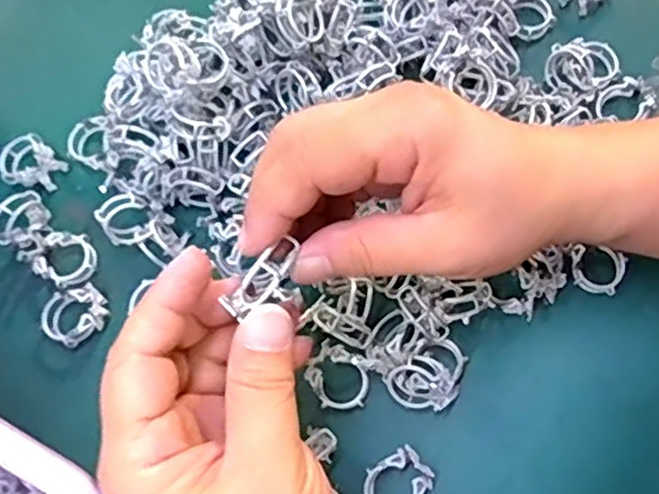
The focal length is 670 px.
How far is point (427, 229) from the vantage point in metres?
0.222

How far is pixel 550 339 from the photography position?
29.8 centimetres

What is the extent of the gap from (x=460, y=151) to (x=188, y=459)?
0.421ft

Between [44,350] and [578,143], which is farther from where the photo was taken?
[44,350]

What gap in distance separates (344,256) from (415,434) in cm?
11.1

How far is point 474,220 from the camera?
21.7 cm

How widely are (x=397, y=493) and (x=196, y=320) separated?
0.117 m

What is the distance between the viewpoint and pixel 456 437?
29.3cm

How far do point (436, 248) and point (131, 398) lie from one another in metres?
0.105

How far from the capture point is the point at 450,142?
8.32 inches

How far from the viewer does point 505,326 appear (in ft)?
0.997

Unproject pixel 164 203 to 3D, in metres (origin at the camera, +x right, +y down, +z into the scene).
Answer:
(-0.079, -0.021, 0.356)

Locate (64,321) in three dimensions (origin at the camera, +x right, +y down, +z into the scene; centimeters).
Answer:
(-12.6, 3.7, 35.4)

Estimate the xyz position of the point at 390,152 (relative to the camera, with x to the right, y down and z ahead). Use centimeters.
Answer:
(2.0, -2.9, 21.1)

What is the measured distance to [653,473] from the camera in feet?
0.881

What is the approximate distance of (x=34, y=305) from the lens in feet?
1.197

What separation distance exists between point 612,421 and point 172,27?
30.2cm

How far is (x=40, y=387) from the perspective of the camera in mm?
347
